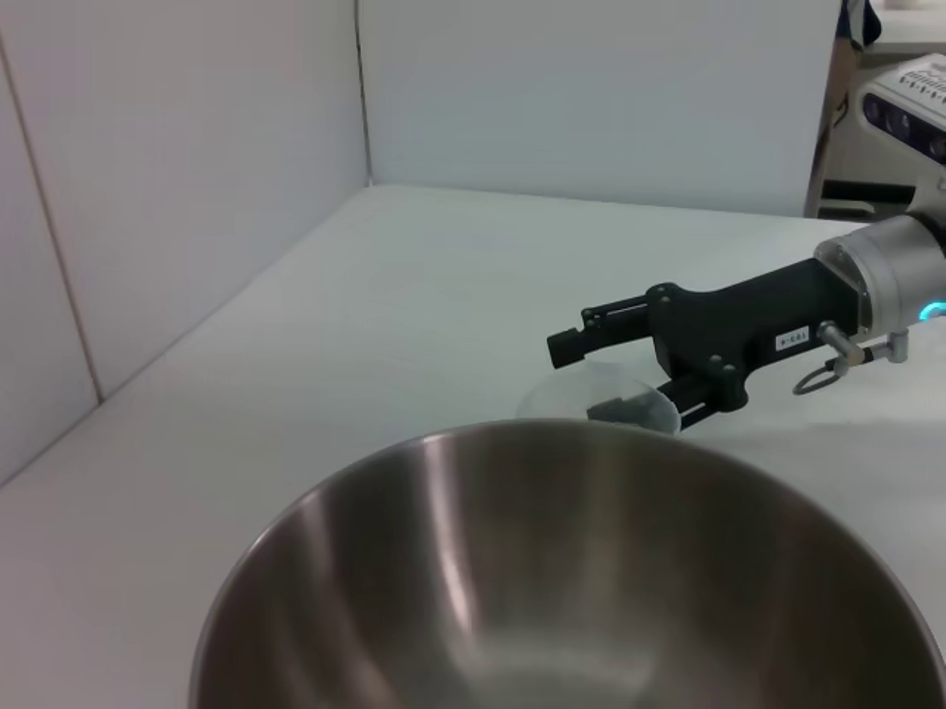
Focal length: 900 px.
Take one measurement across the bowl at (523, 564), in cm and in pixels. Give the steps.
True size ≈ 21.4 cm
Opposite edges: (237, 564), (881, 564)
Size in the image = 881 - 237 = 644 px
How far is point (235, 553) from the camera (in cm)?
43.6
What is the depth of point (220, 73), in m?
0.620
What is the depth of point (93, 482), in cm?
48.7
